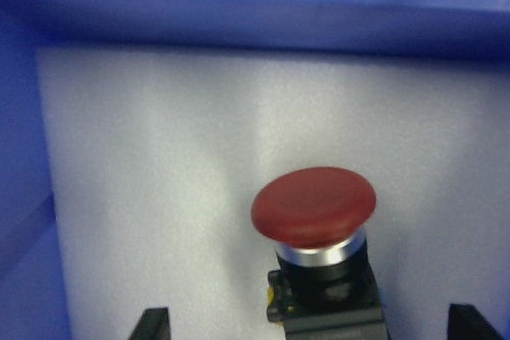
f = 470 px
Compute the x-y correction (tool frame, no approach) needed to point the gripper at the red button at pixel (312, 209). [cm] 0.1 cm to the right and 4.0 cm up.
Camera-to-red button at pixel (312, 209) range, in cm? The depth is 14.7 cm.
